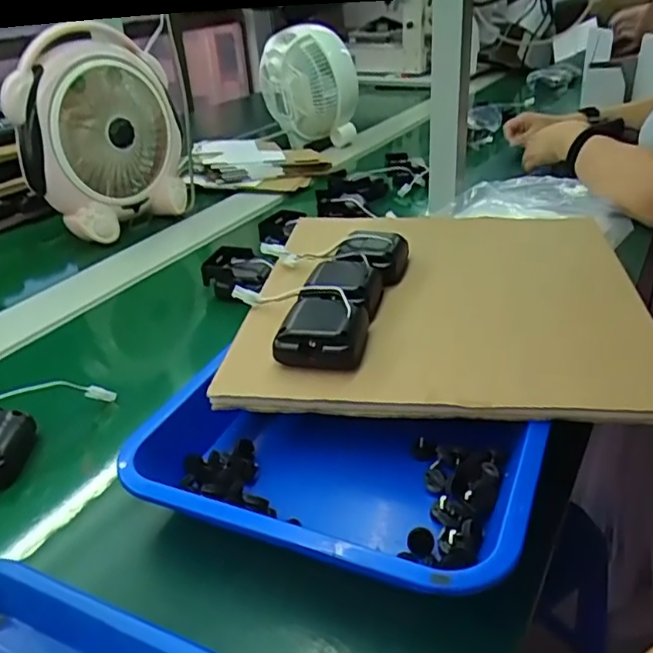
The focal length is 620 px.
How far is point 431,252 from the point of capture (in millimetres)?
739

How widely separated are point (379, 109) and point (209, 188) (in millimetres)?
1068

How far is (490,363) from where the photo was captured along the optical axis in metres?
0.940

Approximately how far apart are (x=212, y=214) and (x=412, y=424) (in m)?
0.665

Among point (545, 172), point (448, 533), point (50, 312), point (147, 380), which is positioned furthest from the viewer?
point (147, 380)

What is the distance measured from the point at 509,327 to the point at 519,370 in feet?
0.345

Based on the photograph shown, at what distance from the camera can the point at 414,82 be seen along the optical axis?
1.719m

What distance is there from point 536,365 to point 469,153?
17.72 inches

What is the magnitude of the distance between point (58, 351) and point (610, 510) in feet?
3.165

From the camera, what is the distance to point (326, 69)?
3.925 ft

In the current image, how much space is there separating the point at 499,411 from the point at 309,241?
429 millimetres

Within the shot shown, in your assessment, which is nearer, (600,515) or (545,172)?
(545,172)

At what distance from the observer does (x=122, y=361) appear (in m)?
0.995

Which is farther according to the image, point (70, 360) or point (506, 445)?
point (70, 360)

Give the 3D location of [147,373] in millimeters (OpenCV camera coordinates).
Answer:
(-308, 81, 1063)

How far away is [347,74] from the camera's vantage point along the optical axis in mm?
1259

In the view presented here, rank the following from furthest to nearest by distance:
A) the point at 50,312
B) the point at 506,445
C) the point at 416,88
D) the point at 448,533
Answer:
1. the point at 416,88
2. the point at 50,312
3. the point at 506,445
4. the point at 448,533

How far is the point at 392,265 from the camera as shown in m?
0.577

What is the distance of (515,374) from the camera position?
3.165 ft

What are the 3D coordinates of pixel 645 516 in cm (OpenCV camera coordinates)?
(56.5, 33.7, 109.2)

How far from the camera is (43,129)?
79.6 centimetres

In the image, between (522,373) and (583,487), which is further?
(583,487)

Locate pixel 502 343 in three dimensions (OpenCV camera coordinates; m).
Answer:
(0.258, 0.026, 0.906)
